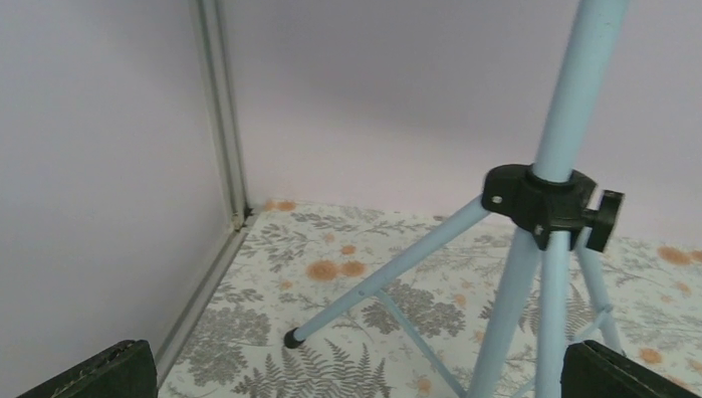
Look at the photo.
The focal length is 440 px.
Q1. Please give distance of the point at [251, 287] from the point at [624, 210].
[a] 34.6 inches
[b] 20.9 inches
[c] 57.3 inches
[d] 95.0 inches
A1. b

Q2. In terms of depth, which comes first from the camera: the point at [701, 195] or the point at [76, 157]?
[a] the point at [76, 157]
[b] the point at [701, 195]
A2. a

Q3. Does the point at [135, 372] sit beyond the 1 inch mark from the camera?
[a] Yes
[b] No
A3. a

Q4. Checking: how far is the point at [591, 36] from my camera right now?
[a] 7.5 inches
[b] 11.4 inches
A4. a

Q5. Now find how far the point at [49, 290] is from the point at [135, 372].
[a] 13.3 inches
[b] 8.3 inches
[c] 5.1 inches
A5. a

Q6. The point at [49, 290]: less than 20 inches from camera?
[a] No
[b] Yes
A6. b

Q7. Give an estimate of the distance between the point at [76, 157] and the point at [701, 195].
[a] 9.0 inches
[b] 53.1 inches
[c] 16.2 inches
[d] 29.3 inches
A7. d

Q8. depth from camera for the point at [624, 210]
[a] 11.8 inches
[b] 24.3 inches
[c] 5.7 inches
A8. b

